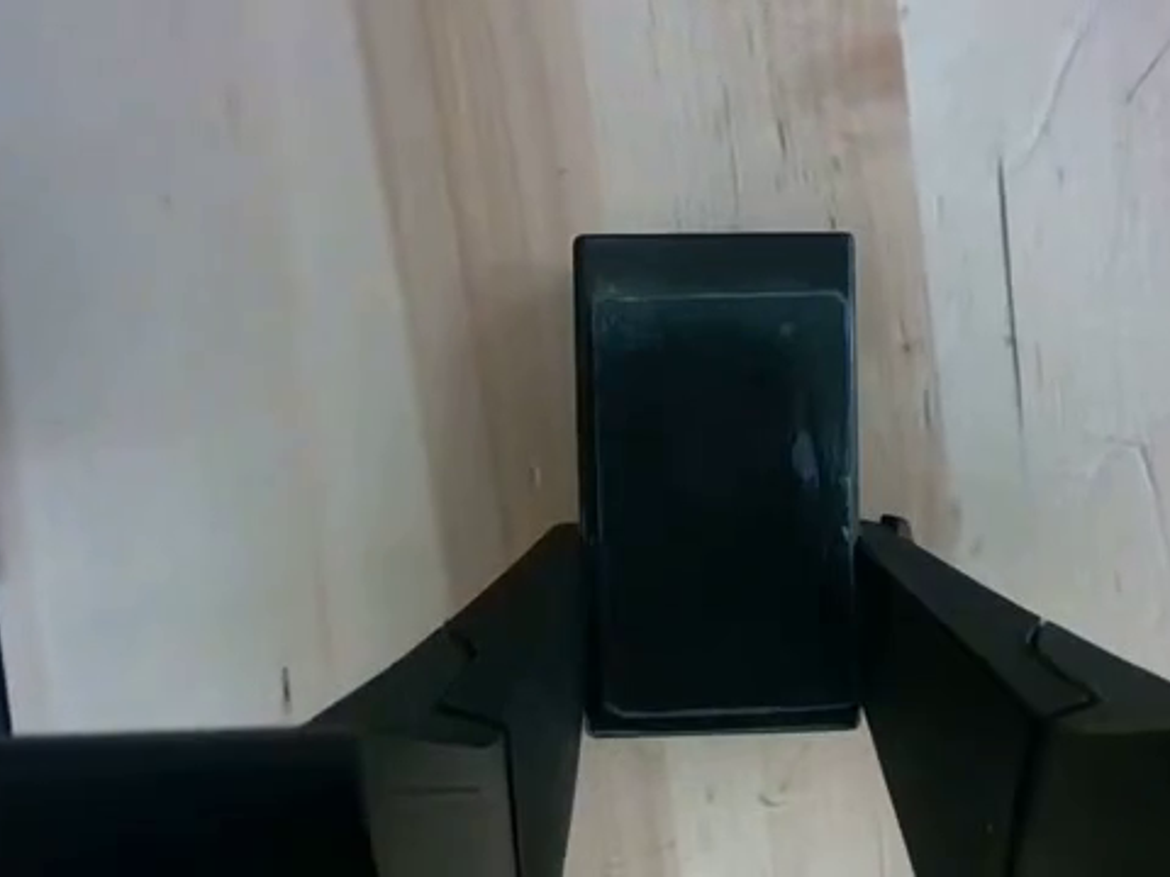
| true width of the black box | 3.3 cm |
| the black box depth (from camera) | 9.4 cm |
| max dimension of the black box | 5.9 cm |
